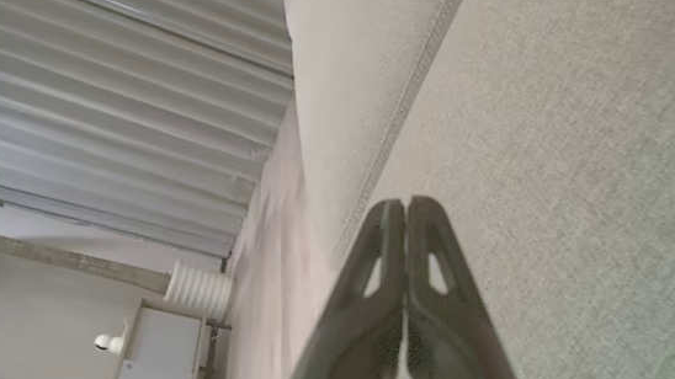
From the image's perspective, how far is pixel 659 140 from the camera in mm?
174

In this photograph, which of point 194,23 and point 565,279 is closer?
point 565,279

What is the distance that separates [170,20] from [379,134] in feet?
10.962

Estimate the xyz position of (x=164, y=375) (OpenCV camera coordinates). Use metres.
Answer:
(-0.774, 0.843, 2.866)

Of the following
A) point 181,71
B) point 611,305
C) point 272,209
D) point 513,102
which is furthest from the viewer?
point 181,71

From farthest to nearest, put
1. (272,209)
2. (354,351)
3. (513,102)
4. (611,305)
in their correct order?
1. (272,209)
2. (513,102)
3. (611,305)
4. (354,351)

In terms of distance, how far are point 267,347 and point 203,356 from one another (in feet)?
2.619

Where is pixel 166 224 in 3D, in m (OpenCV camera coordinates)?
(-1.144, 0.236, 4.270)

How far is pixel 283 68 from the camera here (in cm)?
381.4

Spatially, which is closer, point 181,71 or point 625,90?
point 625,90

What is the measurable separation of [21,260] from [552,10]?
12.746 ft

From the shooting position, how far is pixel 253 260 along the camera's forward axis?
3.296 meters

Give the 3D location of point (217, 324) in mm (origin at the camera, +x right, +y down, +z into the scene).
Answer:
(-640, 728, 3395)

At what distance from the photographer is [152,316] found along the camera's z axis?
3.176 meters

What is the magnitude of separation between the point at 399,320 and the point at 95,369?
341.2 cm

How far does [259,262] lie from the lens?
3.125 m

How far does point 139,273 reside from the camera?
366.4cm

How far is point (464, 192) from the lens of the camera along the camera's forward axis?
0.922ft

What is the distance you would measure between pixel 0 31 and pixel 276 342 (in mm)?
2633

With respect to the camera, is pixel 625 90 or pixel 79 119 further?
pixel 79 119

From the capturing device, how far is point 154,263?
12.897 feet

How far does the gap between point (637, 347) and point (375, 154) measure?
0.472m

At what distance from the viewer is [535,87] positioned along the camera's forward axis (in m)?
0.248
